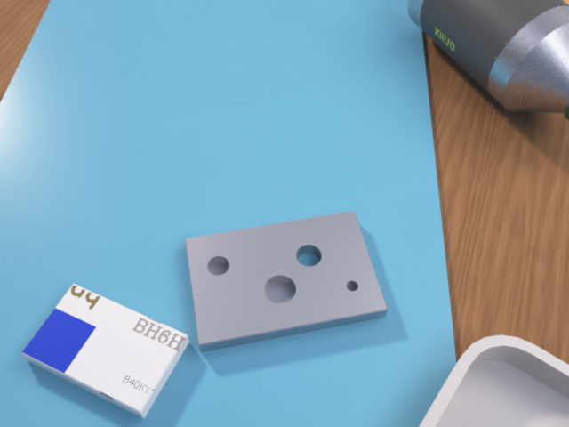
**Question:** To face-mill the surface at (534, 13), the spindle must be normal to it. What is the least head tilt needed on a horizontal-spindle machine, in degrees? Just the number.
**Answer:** 73

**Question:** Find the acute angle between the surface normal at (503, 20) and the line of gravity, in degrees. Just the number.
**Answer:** 42

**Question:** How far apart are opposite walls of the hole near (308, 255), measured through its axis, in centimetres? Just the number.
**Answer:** 1.4

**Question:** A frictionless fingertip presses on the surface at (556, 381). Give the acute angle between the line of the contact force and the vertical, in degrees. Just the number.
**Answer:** 90

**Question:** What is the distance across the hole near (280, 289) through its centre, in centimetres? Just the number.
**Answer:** 1.7

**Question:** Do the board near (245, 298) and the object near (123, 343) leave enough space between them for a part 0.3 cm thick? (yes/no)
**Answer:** yes

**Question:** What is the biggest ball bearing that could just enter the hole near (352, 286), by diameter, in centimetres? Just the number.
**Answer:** 0.6

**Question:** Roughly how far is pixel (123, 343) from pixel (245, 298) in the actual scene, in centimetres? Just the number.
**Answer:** 6.5

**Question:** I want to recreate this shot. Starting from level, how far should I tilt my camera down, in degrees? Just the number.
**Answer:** 55

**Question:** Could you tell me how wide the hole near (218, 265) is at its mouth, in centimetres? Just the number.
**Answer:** 1.2

